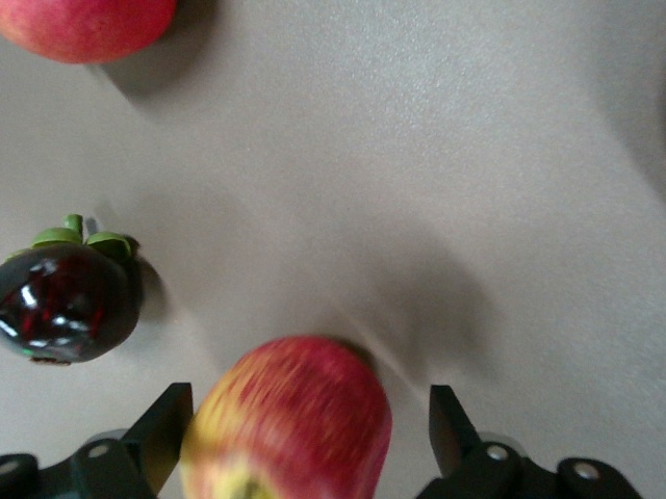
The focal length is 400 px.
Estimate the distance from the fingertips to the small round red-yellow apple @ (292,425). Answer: 2.0 inches
